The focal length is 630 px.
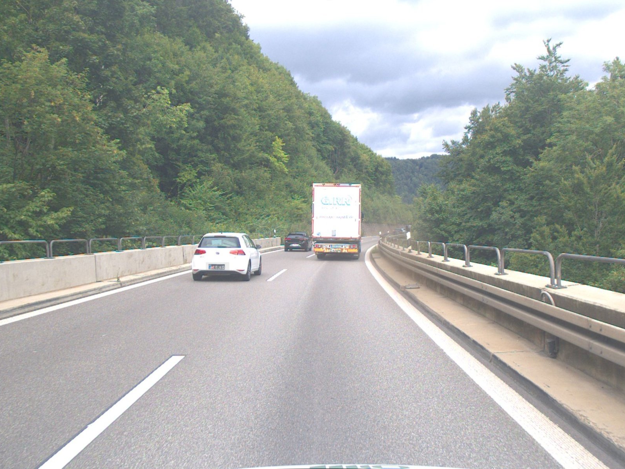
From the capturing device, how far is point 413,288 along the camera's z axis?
1597 cm

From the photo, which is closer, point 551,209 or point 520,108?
point 551,209

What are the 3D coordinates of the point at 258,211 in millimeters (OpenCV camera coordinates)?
(-6044, -2481, 71436)

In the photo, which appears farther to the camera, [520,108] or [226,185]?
[226,185]

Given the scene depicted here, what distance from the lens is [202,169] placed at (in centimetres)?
6565

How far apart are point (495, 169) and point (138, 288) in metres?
43.3

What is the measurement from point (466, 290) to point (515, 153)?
152 ft

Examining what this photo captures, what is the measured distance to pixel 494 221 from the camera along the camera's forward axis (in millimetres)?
48702

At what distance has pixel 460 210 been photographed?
56605 millimetres

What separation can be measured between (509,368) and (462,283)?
15.8ft

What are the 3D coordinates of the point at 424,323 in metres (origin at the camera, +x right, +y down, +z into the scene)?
(1.90, 1.43, 10.68)

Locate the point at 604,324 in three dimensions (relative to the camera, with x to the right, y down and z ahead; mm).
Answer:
(2636, 776, 5633)

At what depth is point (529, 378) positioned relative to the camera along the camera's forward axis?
6.32 metres

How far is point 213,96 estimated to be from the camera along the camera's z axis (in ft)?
216

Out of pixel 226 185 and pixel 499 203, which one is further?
pixel 226 185

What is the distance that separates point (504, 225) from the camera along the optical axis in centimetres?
4858

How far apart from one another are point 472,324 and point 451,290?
376 centimetres

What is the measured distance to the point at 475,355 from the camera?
311 inches

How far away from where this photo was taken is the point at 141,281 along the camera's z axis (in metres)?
18.7

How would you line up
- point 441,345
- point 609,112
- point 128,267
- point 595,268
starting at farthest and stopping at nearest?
point 609,112 > point 595,268 > point 128,267 > point 441,345

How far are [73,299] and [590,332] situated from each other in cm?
1107

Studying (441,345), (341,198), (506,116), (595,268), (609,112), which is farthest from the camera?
(506,116)

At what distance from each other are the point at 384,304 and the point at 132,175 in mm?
16891
